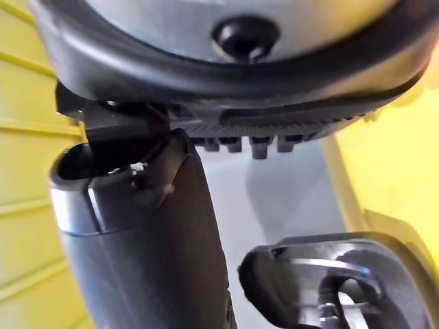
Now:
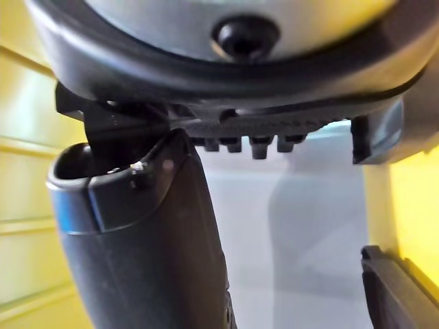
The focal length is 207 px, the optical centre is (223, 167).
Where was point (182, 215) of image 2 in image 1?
on the gripper
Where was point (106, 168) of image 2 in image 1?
on the gripper
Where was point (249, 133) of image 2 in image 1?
on the gripper
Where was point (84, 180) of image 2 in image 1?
on the gripper
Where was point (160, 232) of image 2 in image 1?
on the gripper
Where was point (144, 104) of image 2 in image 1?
on the gripper
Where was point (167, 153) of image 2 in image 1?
on the gripper
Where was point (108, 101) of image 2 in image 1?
on the gripper
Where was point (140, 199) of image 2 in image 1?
on the gripper
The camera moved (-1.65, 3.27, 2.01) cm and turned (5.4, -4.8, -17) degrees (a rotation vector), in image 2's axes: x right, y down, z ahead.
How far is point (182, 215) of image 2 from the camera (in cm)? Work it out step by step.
In image 1: it moves with the camera, so can't triangulate
Depth ≈ 6.9 cm
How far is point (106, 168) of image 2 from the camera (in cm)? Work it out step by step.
In image 1: it moves with the camera, so can't triangulate
Depth ≈ 6.8 cm
